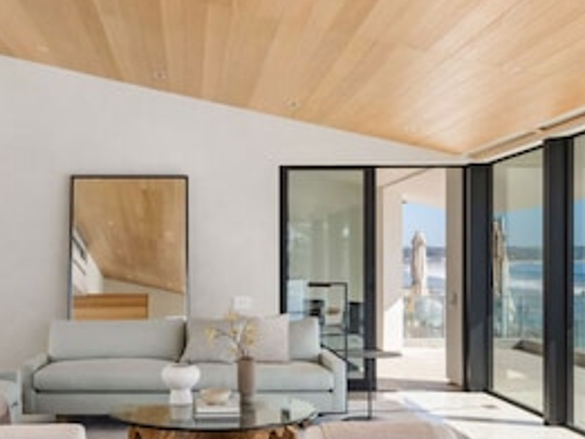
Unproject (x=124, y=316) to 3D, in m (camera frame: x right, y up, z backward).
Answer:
(-1.64, -0.95, -7.57)

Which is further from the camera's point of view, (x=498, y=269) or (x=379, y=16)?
(x=498, y=269)

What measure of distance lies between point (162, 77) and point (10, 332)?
9.47 ft

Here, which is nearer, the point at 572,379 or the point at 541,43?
the point at 541,43

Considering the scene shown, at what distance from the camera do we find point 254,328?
18.6 feet

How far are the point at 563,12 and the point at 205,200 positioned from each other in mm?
4441

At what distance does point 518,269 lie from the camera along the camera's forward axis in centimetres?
744

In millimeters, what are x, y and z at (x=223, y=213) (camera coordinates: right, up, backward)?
(-699, 50, -7869)

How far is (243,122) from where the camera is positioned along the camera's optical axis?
7.94 meters

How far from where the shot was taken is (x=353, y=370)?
831 cm

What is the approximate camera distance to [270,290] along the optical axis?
311 inches

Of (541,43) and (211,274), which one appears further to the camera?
(211,274)

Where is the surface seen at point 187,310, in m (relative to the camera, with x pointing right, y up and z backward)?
(-1.05, -0.90, -7.77)

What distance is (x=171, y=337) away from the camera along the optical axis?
6870 mm

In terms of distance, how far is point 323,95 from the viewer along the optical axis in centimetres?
674

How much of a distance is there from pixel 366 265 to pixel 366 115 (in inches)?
66.7

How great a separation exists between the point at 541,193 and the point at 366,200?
5.78 ft

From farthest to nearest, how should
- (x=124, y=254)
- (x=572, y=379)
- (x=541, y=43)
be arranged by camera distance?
(x=124, y=254) > (x=572, y=379) > (x=541, y=43)

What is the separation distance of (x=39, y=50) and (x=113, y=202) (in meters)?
1.57

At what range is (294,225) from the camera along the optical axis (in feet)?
26.6

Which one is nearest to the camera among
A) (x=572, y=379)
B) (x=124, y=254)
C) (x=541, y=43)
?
(x=541, y=43)

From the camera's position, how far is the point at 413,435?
8.93ft

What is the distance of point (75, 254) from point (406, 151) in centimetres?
343
